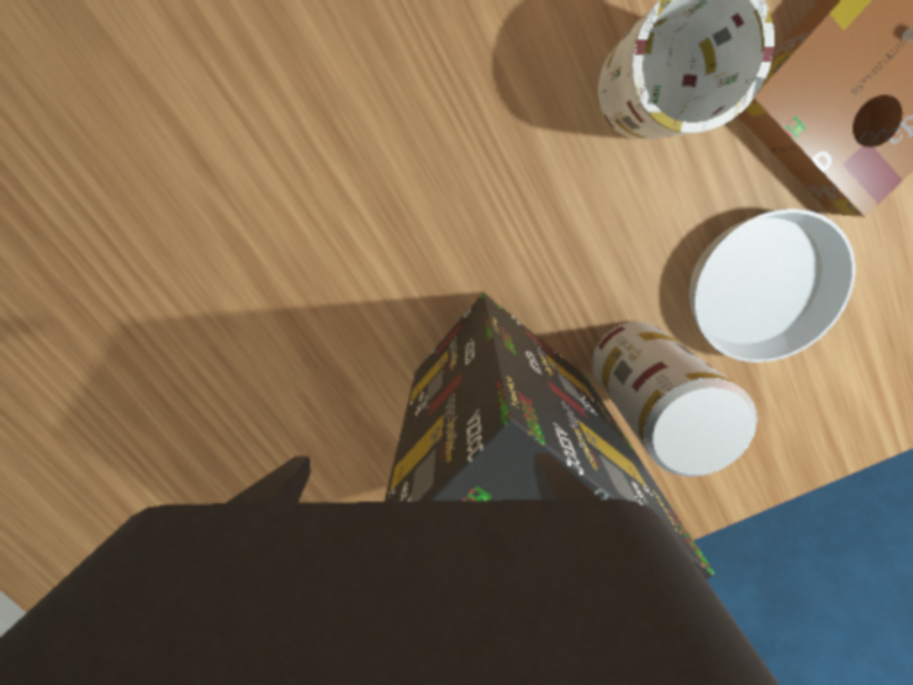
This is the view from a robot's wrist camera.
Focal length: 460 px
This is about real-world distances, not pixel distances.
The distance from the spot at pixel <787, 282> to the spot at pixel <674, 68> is 18.5 cm.
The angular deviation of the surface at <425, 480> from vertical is 0°.
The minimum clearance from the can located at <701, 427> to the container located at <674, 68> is 13.3 cm.
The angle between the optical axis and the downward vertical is 19°.
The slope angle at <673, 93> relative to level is 0°.
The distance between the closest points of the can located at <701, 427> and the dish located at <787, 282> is 2.0 cm.
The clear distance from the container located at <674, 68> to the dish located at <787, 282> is 8.0 cm.
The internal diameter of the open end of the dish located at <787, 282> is 11.1 cm.
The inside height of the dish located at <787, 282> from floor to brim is 2.2 cm.
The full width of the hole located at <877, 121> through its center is 3.1 cm.
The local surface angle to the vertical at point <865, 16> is 90°.
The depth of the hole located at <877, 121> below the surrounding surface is 2.4 cm.
